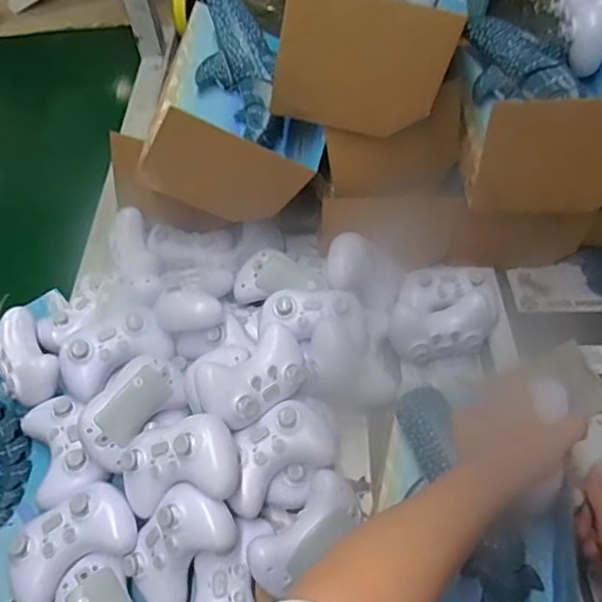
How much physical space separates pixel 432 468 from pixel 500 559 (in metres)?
0.086

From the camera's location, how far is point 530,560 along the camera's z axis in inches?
18.82

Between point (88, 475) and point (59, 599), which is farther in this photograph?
point (88, 475)

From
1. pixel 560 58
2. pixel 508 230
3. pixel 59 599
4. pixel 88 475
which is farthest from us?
pixel 508 230

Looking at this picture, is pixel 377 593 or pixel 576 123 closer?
pixel 377 593

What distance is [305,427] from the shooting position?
52.5cm

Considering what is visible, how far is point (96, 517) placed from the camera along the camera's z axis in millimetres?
489

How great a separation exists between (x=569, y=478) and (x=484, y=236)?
1.073 feet

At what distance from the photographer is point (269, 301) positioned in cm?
60.3

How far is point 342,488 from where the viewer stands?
51.0 centimetres

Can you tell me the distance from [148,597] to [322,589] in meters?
0.216

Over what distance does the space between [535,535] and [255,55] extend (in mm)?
567

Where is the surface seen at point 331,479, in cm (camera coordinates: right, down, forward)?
(2.7, 16.1, 51.1)

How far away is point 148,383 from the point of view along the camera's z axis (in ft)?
1.764

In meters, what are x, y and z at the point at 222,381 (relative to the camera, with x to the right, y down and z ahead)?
(-0.071, 0.072, 0.504)

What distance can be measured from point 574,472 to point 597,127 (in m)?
0.291

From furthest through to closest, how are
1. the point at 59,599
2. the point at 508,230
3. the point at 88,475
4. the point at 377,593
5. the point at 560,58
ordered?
the point at 508,230 > the point at 560,58 > the point at 88,475 > the point at 59,599 > the point at 377,593

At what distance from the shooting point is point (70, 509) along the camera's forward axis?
48.2 centimetres

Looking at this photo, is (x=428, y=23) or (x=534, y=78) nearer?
(x=428, y=23)

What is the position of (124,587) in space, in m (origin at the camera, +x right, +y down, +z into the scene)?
(-0.151, 0.245, 0.483)

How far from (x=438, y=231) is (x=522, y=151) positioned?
0.614 feet

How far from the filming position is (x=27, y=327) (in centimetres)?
61.8

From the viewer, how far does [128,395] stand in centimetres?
52.6
